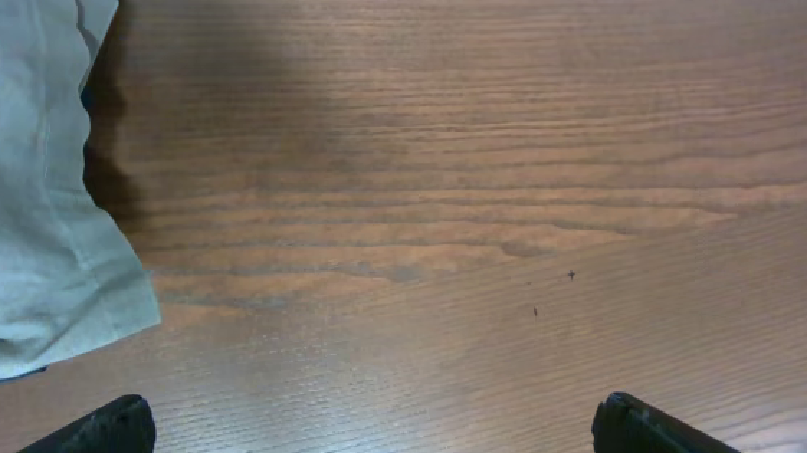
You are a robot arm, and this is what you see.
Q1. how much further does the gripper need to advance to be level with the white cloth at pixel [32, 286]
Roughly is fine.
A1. Around 3 inches

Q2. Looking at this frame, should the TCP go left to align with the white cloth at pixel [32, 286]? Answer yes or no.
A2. Yes

